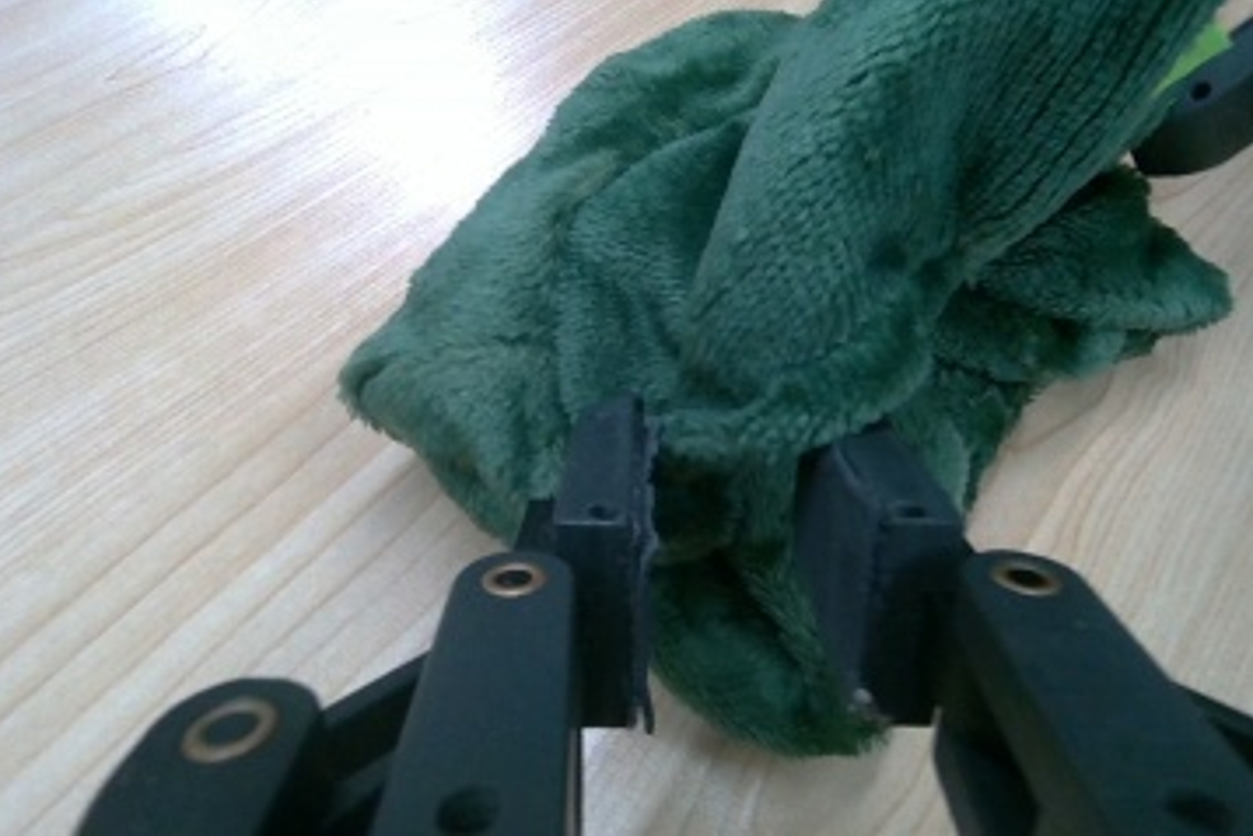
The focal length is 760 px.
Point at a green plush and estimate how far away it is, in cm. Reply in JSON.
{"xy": [817, 236], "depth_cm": 8.6}
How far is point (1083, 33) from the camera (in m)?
0.08
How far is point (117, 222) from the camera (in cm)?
20.3
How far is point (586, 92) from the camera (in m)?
0.15
